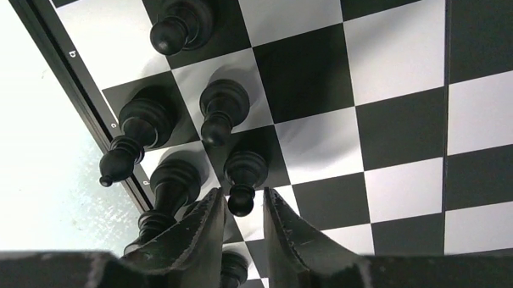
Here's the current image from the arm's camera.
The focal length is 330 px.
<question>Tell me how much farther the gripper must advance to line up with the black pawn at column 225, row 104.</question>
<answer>Approximately 0.7in.</answer>
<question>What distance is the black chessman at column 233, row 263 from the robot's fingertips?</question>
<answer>approx 2.7in</answer>
